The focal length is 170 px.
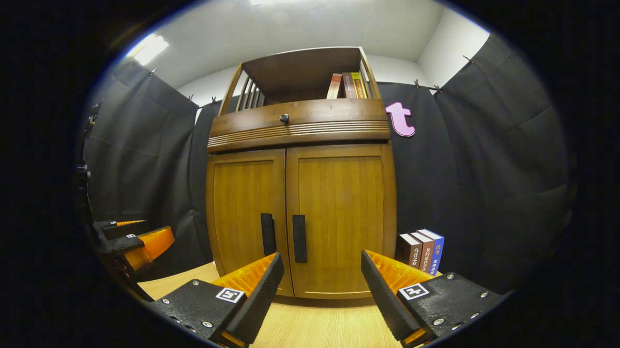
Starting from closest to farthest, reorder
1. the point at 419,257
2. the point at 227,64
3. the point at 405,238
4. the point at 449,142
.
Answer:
the point at 419,257
the point at 405,238
the point at 449,142
the point at 227,64

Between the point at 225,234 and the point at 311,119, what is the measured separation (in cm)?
47.8

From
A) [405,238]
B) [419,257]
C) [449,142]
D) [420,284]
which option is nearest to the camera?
[420,284]

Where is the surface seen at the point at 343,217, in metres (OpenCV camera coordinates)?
(0.083, 0.122, 0.392)

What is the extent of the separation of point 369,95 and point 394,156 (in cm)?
48.0

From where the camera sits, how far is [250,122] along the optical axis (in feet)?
1.565

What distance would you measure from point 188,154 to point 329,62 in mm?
1231

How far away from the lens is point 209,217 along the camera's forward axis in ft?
1.479

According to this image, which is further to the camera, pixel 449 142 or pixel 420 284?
pixel 449 142

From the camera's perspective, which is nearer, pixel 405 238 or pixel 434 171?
pixel 405 238

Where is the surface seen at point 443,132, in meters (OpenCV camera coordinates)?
(0.910, -0.332, 0.824)

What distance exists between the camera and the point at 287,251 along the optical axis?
407 mm

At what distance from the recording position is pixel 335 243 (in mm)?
385

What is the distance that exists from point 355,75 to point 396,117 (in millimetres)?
469

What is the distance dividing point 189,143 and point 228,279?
140.9 centimetres

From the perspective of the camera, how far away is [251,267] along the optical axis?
0.112 m

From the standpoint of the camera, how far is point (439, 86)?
2.841 ft

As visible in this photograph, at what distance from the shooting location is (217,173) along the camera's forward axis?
47.1cm

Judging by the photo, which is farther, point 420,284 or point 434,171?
point 434,171

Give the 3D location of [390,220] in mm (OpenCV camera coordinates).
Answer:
(199, 131, 362)

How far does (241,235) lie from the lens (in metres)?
0.434

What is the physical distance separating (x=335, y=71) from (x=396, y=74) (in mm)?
1457

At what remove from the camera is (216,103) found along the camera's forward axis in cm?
118.6
